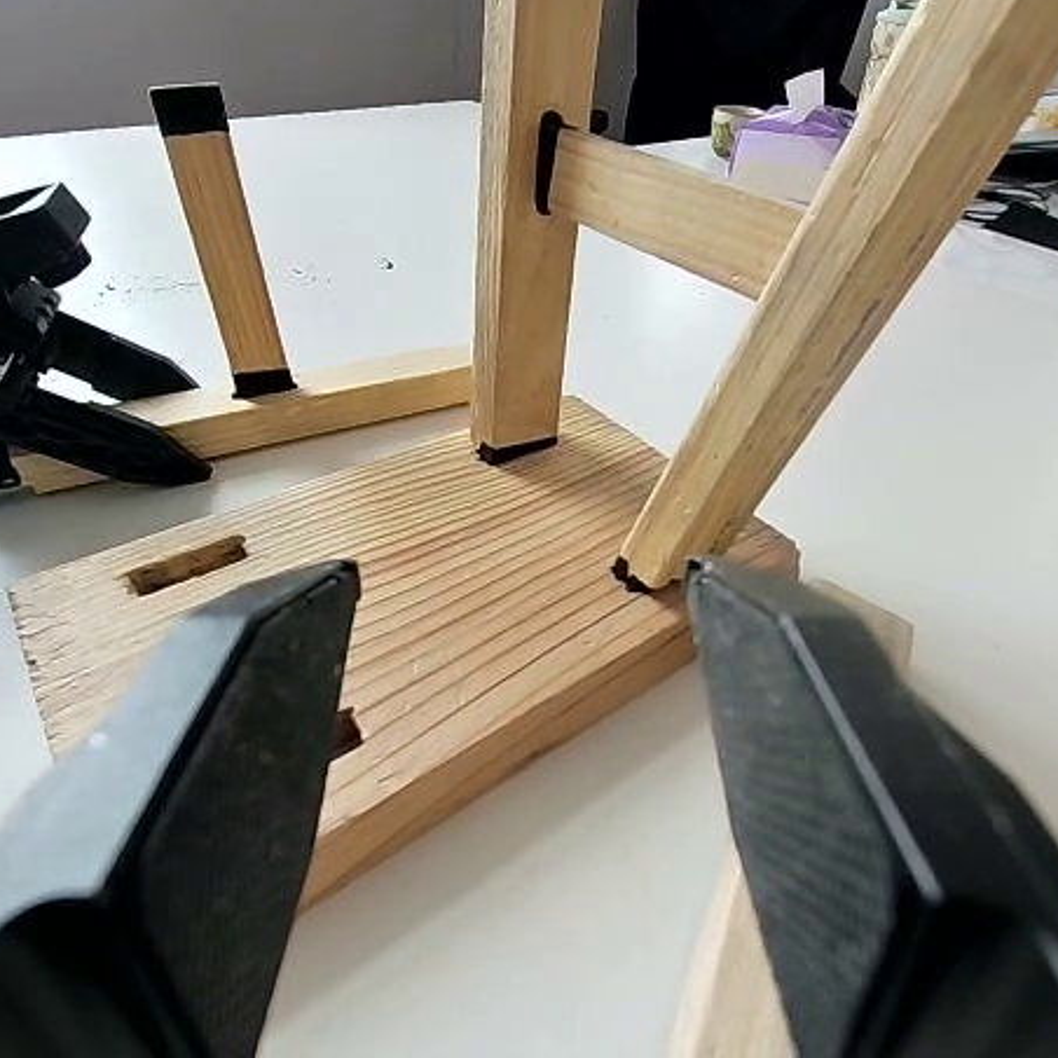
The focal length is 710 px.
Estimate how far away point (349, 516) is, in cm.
24.2
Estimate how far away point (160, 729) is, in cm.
6.3
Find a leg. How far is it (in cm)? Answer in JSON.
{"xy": [1012, 3], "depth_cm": 12.0}
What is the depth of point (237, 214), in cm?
26.6
